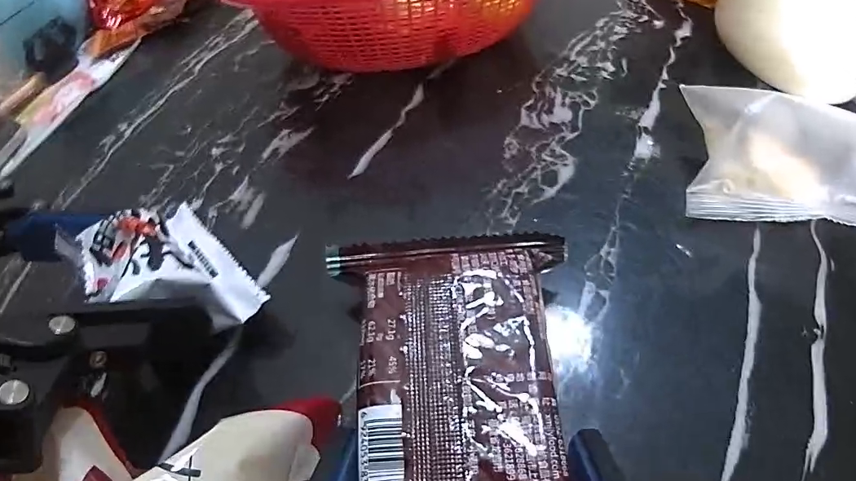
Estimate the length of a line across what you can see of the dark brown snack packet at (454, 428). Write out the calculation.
True size ≈ 4.4 cm
Edge pixels: (358, 434), (559, 422)
Apparent size = sqrt((559 - 358)^2 + (434 - 422)^2) = 201 px
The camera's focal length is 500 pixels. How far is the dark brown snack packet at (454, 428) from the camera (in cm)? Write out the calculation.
Depth = focal length * true size / apparent size = 500 * 4.4 / 201 = 10.9 cm
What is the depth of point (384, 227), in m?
0.166
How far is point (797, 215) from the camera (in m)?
0.142
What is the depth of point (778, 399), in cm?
12.9
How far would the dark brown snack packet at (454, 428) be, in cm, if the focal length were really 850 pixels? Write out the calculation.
Depth = focal length * true size / apparent size = 850 * 4.4 / 201 = 18.6 cm
